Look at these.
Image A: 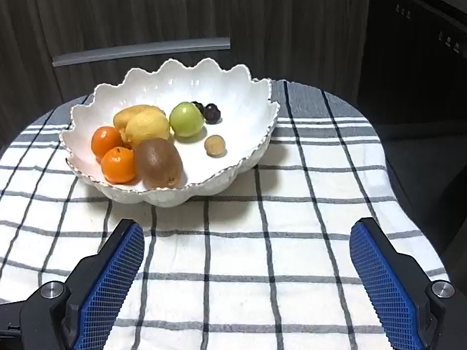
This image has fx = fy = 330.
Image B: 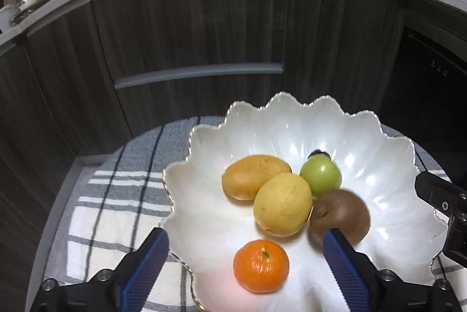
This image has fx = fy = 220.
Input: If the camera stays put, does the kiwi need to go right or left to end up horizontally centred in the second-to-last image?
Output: right
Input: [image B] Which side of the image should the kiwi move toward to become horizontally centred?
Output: left
